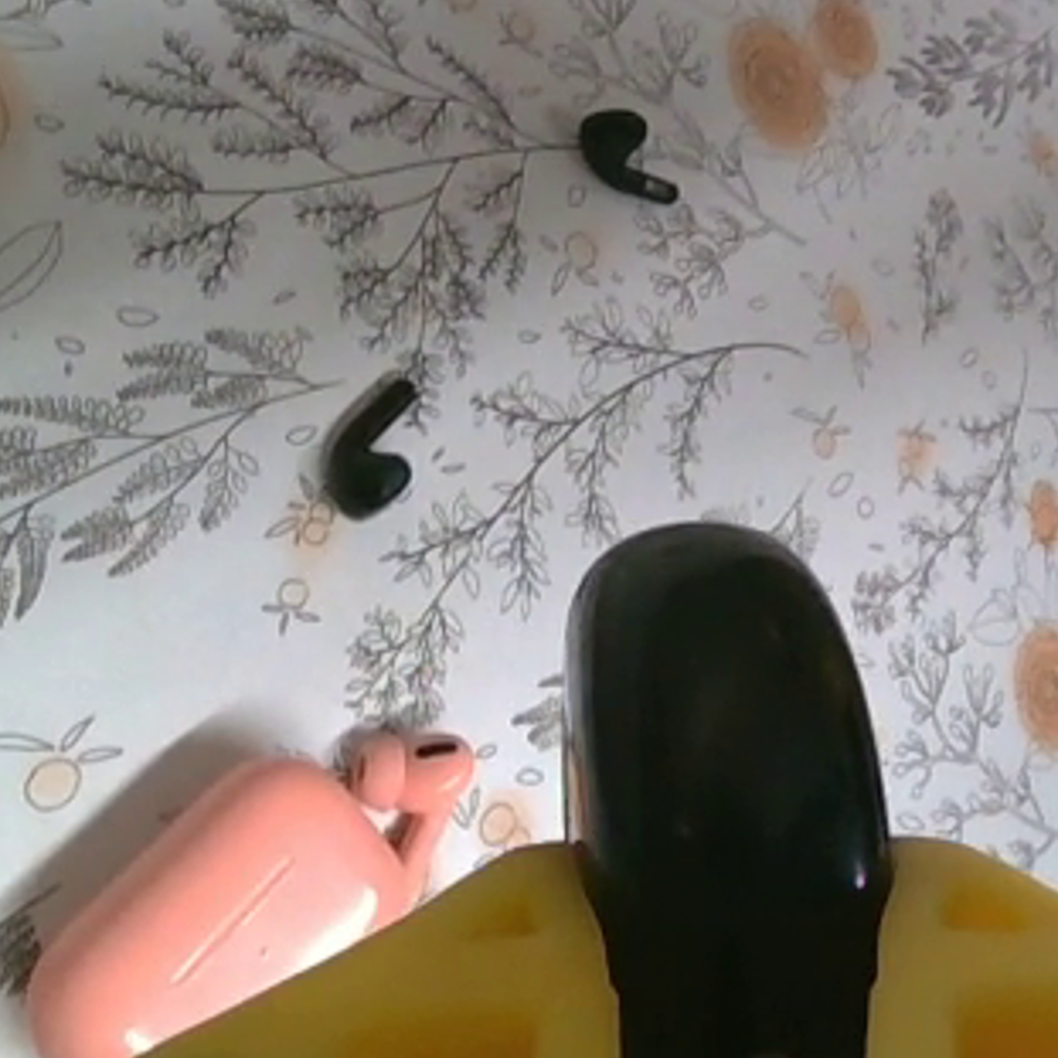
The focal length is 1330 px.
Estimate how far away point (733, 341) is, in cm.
34.4
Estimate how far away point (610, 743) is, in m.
0.083
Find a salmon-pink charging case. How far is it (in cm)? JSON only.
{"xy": [270, 875], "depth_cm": 21.5}
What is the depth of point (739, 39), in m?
0.369
